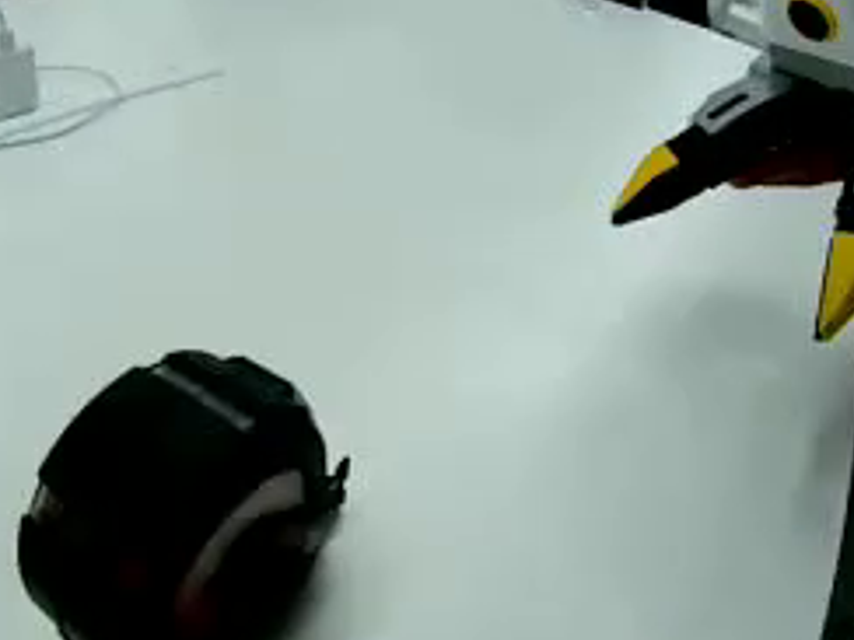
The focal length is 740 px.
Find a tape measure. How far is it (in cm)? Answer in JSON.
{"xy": [173, 522], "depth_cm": 15.5}
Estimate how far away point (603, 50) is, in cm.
101.4
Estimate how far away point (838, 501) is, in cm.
28.8
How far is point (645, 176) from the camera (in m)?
0.34
